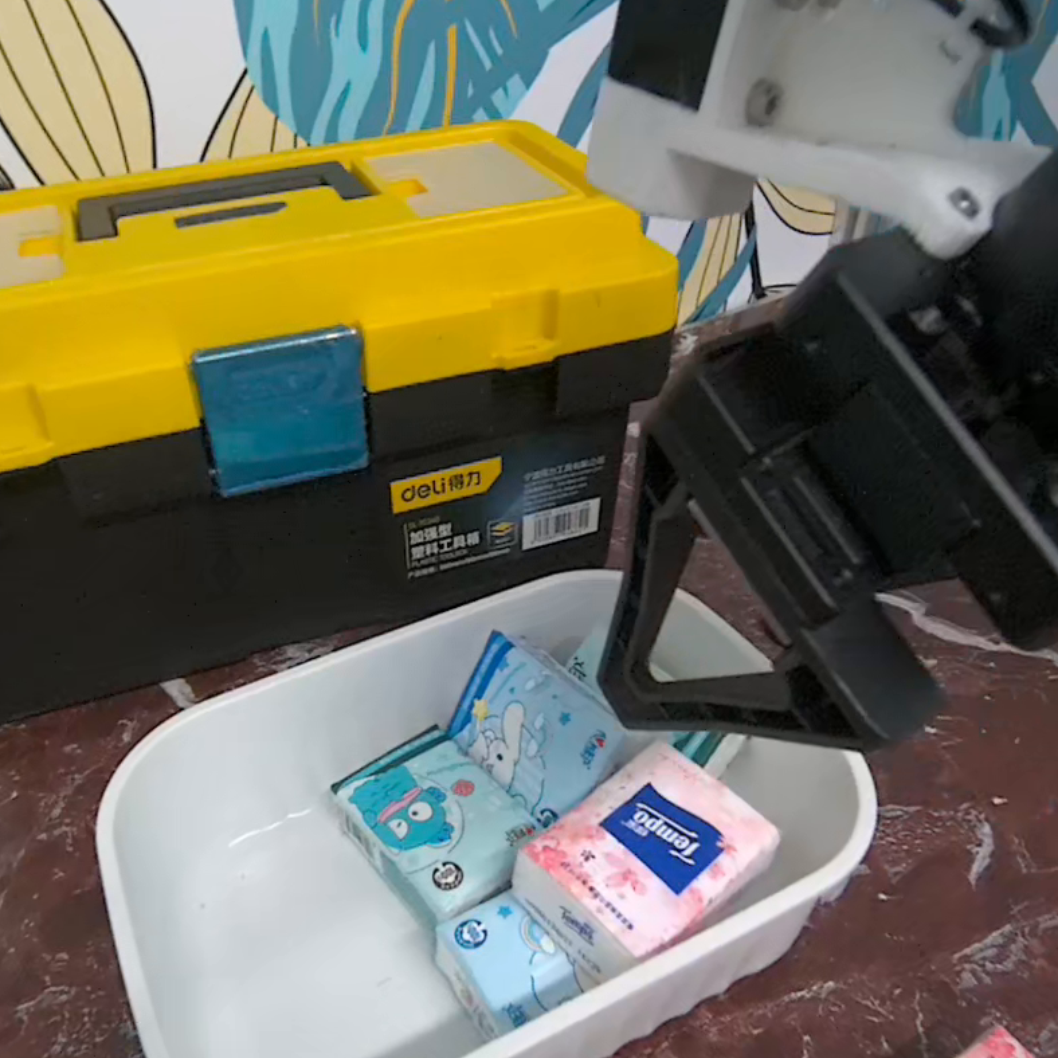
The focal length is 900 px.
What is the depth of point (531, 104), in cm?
60.0
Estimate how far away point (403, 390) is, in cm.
37.0
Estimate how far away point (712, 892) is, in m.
0.284
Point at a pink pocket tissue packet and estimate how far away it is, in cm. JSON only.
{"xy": [666, 843], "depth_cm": 29.2}
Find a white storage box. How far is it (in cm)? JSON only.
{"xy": [317, 1050], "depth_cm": 30.7}
